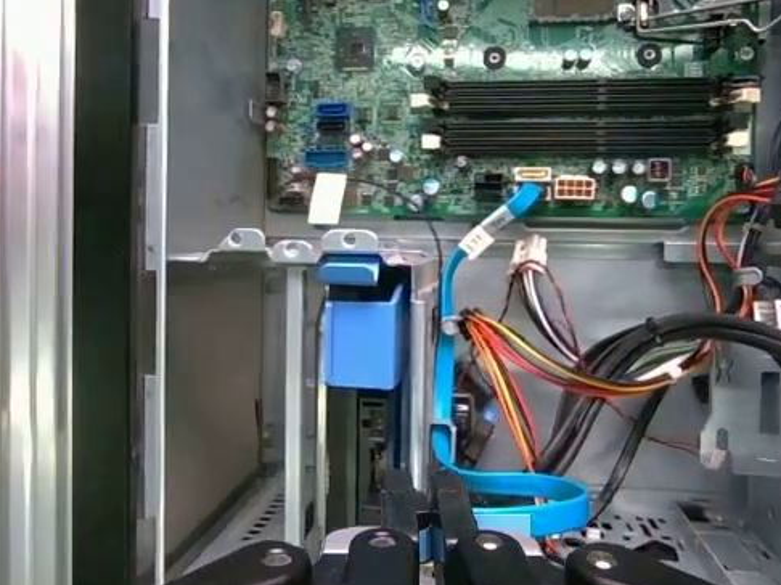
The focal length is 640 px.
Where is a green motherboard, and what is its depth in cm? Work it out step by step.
Location: (462, 63)
Edge pixels: (270, 33), (755, 42)
Size in the image = sqrt((755 - 270)^2 + (42 - 33)^2) = 485 px
Actual size: about 24.2 cm
Distance = focal length * actual size / size in the image = 640 * 24.2 / 485 = 31.9 cm
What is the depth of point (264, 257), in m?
0.205
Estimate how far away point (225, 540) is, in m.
0.248
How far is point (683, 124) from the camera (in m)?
0.304
